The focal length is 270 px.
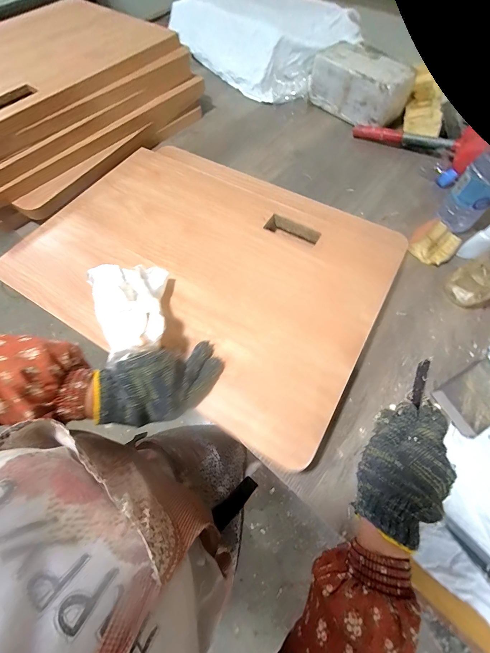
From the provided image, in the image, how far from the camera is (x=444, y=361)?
408mm

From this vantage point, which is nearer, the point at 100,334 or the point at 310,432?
the point at 310,432

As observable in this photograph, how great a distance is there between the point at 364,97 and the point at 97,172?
2.027ft

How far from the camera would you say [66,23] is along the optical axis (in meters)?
0.59

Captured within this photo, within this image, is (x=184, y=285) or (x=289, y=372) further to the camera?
(x=184, y=285)

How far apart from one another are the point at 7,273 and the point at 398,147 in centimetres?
83.6

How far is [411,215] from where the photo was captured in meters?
0.54

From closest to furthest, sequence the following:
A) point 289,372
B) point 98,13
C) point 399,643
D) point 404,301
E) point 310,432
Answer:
point 399,643 → point 310,432 → point 289,372 → point 404,301 → point 98,13

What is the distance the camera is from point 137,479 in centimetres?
27.5

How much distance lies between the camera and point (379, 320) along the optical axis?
1.465 ft

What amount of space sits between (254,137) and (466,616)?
0.89 metres

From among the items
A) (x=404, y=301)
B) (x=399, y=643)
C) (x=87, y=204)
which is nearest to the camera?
(x=399, y=643)

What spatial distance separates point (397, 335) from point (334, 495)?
0.26 meters

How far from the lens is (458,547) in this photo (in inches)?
12.63

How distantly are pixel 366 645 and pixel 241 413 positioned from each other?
0.21m

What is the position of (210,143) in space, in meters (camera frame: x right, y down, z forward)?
(-0.083, -0.444, 0.648)

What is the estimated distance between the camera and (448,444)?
37.1cm

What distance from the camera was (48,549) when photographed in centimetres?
17.2

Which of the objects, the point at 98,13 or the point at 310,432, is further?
the point at 98,13

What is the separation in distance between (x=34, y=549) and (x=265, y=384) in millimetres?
252

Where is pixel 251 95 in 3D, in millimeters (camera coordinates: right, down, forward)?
(19, -636, 733)

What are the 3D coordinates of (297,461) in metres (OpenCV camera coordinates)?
(0.062, 0.159, 0.313)

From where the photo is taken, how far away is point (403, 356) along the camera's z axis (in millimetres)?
420
